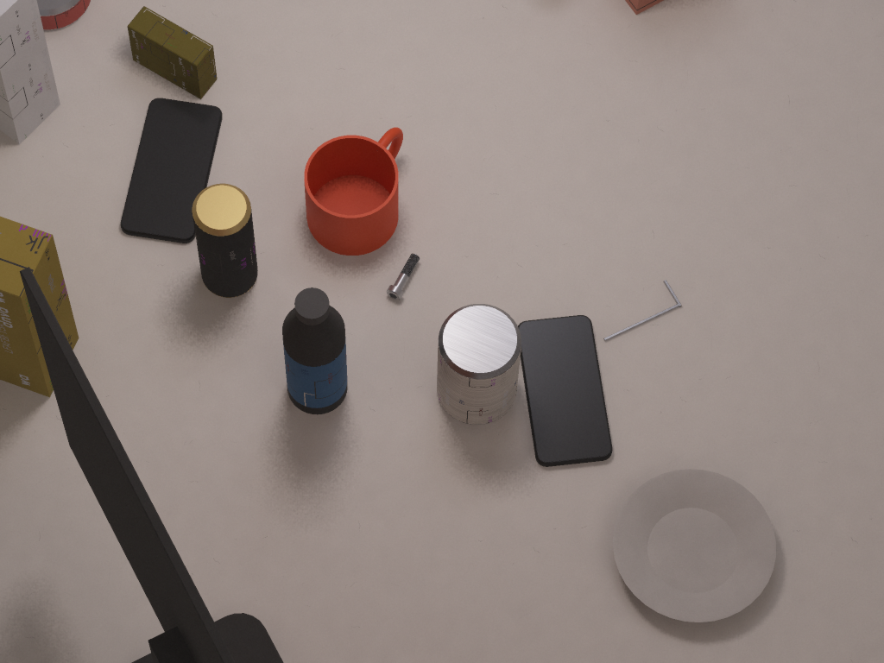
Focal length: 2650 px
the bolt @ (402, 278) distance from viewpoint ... 2.49 metres
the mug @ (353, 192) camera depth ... 2.53 metres
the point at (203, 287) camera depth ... 2.49 metres
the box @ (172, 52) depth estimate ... 2.53 metres
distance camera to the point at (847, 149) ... 2.57 metres
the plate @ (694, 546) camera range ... 2.38 metres
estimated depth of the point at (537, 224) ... 2.53 metres
